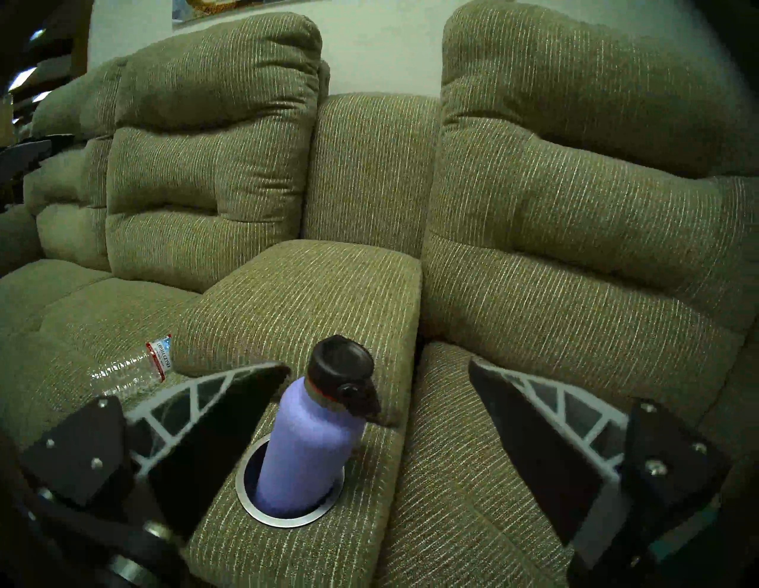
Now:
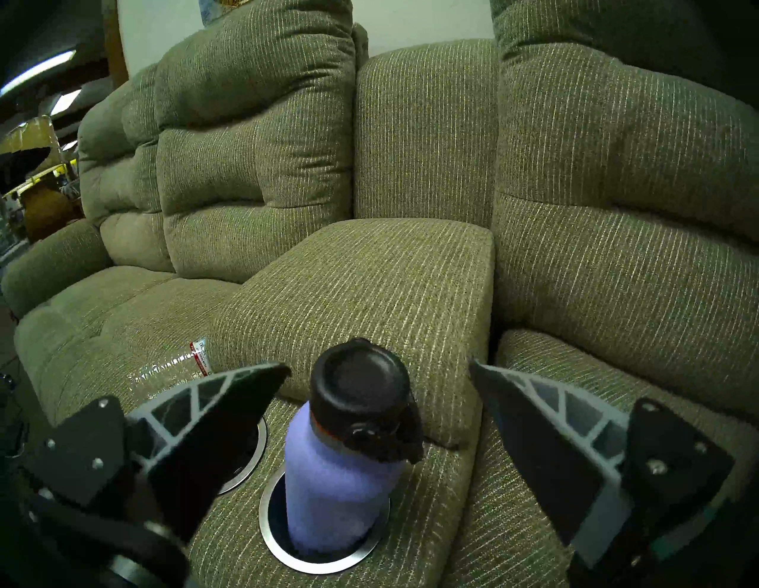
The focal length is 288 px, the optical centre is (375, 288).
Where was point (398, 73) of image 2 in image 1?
[355, 117]
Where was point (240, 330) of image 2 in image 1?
[212, 332]
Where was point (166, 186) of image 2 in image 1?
[115, 183]
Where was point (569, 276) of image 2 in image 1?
[478, 301]
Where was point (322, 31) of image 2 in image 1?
[294, 66]
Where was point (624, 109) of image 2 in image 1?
[531, 178]
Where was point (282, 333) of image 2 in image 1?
[253, 335]
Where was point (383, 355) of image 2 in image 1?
[355, 346]
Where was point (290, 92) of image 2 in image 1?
[257, 117]
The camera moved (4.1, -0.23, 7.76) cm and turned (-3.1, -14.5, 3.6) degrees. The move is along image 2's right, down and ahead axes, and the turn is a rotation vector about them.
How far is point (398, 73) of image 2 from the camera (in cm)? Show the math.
Match in image 1: (355, 117)
Lens distortion: too large to triangulate
Depth ≈ 52.3 cm
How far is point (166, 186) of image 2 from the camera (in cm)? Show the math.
Match in image 1: (115, 183)
Lens distortion: too large to triangulate
Depth ≈ 69.8 cm
